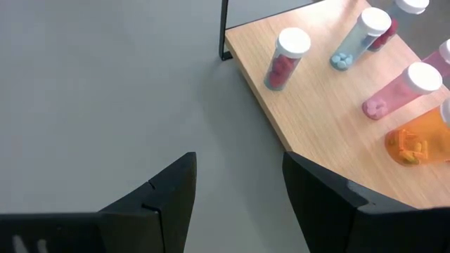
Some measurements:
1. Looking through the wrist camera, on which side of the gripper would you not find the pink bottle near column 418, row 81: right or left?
left
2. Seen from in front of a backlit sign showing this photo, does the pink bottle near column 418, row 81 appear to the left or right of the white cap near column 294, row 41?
right
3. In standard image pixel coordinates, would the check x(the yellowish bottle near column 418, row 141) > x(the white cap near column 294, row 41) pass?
yes
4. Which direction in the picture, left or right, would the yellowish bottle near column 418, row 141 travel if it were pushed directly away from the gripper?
right
